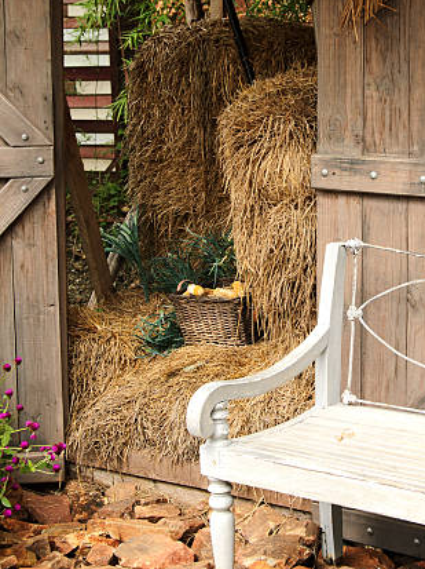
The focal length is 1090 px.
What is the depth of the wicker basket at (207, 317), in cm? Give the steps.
Opposite edges: (177, 319), (252, 321)
True span ≈ 33.0 cm
Span in the image = sqrt((252 - 177)^2 + (321 - 319)^2) = 75 px
Distance from the camera = focal length * true span / span in the image = 1090 * 33.0 / 75 = 479.6 cm
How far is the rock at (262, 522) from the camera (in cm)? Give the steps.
Opposite edges: (245, 541), (279, 510)
True span ≈ 17.0 cm
Span in the image = sqrt((279 - 245)^2 + (541 - 510)^2) = 46 px
Distance from the camera = focal length * true span / span in the image = 1090 * 17.0 / 46 = 402.8 cm
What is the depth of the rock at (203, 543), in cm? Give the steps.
Opposite edges: (204, 527), (207, 560)
True span ≈ 11.7 cm
Span in the image = sqrt((207 - 204)^2 + (560 - 527)^2) = 33 px
Distance from the camera = focal length * true span / span in the image = 1090 * 11.7 / 33 = 386.5 cm
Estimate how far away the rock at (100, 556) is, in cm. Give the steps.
Opposite edges: (86, 555), (113, 555)
True span ≈ 9.4 cm
Span in the image = 113 - 86 = 27 px
Distance from the camera = focal length * true span / span in the image = 1090 * 9.4 / 27 = 379.5 cm
